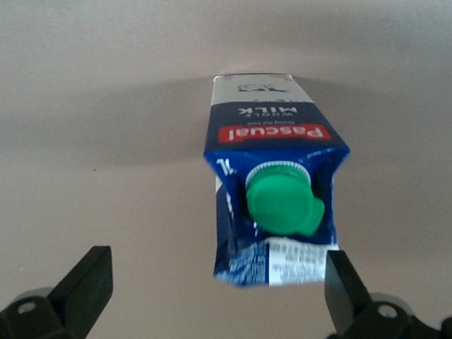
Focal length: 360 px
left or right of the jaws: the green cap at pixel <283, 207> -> right
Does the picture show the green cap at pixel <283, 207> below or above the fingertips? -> above
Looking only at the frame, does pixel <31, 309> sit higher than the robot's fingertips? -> no
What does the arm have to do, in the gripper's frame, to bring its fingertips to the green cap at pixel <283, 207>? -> right by 2.9 cm, then up by 2.7 cm, then forward by 0.5 cm
